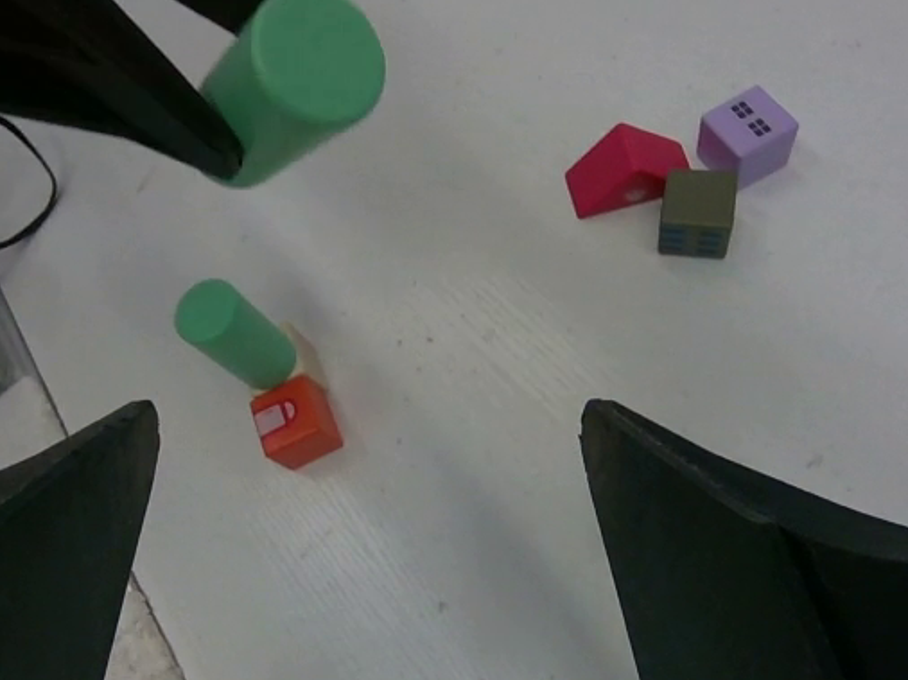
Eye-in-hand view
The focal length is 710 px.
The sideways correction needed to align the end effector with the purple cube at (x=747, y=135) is 0.163 m to the right.
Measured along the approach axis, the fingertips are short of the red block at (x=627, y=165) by 0.178 m.
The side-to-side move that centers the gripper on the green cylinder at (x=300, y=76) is 0.014 m to the left.
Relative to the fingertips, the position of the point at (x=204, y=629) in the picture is lower.
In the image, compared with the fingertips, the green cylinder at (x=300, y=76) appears higher.
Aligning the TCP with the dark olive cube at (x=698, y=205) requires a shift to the right.
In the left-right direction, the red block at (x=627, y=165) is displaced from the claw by 0.115 m to the right.
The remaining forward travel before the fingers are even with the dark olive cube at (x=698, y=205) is 0.150 m.
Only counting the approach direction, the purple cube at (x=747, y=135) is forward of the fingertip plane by 0.178 m.
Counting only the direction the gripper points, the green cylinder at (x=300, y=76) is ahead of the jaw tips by 0.041 m.
